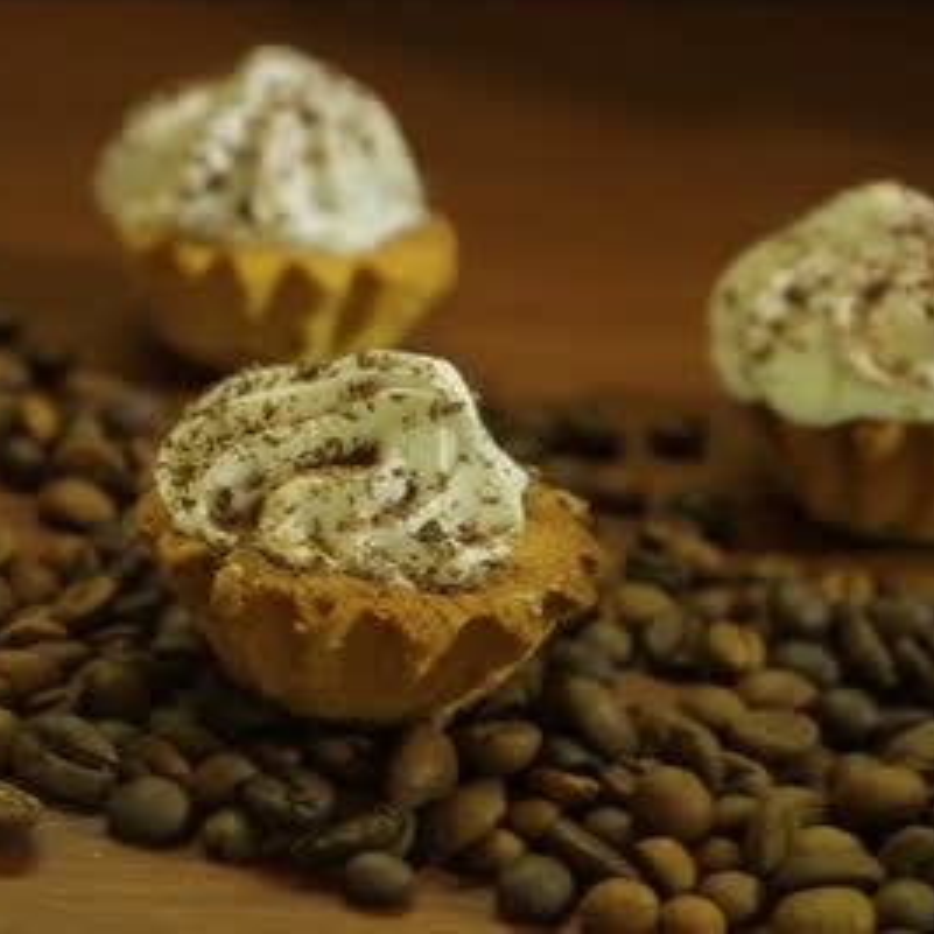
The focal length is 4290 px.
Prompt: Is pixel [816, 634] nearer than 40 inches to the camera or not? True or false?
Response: True.

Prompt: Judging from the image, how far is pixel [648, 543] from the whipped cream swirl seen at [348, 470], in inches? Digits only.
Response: 2.6

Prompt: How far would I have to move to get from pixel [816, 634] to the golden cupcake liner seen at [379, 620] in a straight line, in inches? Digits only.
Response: 2.7

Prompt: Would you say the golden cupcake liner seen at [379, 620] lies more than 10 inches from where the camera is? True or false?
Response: True.

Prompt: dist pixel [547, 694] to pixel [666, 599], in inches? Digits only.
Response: 1.3

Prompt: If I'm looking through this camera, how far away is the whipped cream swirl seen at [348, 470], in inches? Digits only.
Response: 19.3

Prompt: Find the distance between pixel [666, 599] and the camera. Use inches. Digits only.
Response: 20.6

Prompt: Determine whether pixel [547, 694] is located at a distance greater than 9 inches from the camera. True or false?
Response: True.

